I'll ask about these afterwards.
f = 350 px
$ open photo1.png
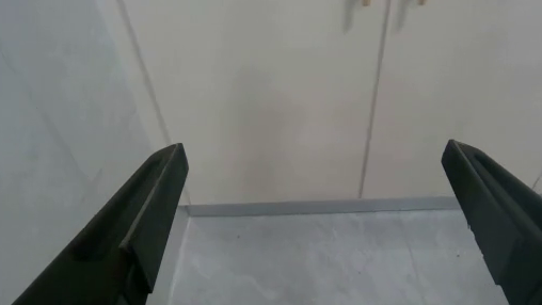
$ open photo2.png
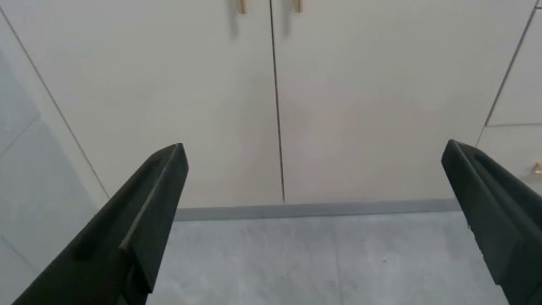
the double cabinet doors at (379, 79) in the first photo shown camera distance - 58.6 cm
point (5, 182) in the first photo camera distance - 34.8 cm
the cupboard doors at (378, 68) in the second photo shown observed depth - 56.1 cm
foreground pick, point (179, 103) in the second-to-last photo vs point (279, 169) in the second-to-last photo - point (179, 103) in the second-to-last photo
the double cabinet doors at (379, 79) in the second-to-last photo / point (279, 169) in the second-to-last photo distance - 26.1 cm
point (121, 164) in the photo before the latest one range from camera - 55.7 cm
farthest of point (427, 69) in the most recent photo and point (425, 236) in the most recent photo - point (425, 236) in the most recent photo
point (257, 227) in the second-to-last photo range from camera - 84.4 cm
